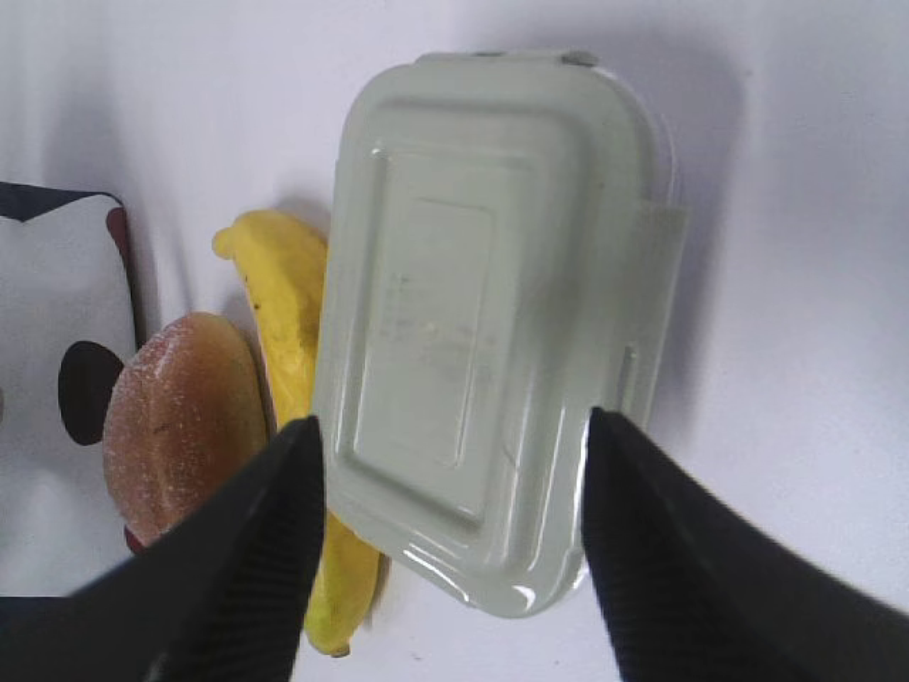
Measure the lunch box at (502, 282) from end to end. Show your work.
Real span ~ 14.4 cm
Opposite edges: (471, 605), (525, 52)
Span in pixels = sqrt((525 - 471)**2 + (605 - 52)**2) = 556 px
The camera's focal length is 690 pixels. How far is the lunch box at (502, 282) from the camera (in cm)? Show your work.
Distance from the camera = focal length * real span / span in pixels = 690 * 14.4 / 556 = 17.9 cm
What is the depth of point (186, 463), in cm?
29.1
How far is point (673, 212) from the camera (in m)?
0.160
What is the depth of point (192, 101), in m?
0.360
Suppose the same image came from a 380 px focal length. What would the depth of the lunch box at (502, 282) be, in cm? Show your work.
Distance from the camera = focal length * real span / span in pixels = 380 * 14.4 / 556 = 9.8 cm
